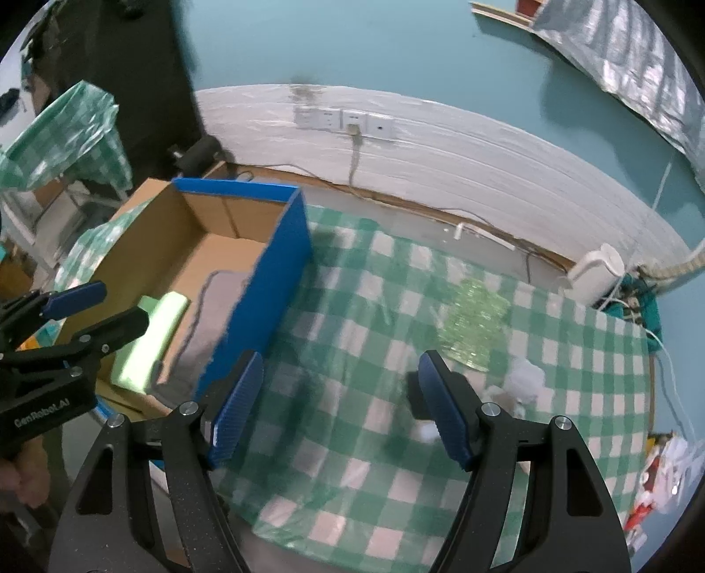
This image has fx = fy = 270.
Query: Checking: how far is point (x=398, y=305) from my camera right now?
Result: 32.3 cm.
Query: distance camera point (x=248, y=198)
Result: 32.6 cm.
Query: What's the range from the camera to point (x=404, y=310)?
Result: 32.0 cm.
Query: Report the depth difference of point (x=313, y=279) with respect to point (x=225, y=445).
Result: 28.0 cm.
Query: At what distance from the camera does point (x=509, y=163) appear?
Result: 62.6 cm.
Query: I'd like to know the distance between point (x=248, y=198) and point (x=225, y=445).
Result: 31.6 cm.
Query: If I'm looking through this camera, how far away is point (x=409, y=396)?
Result: 27.3 cm.
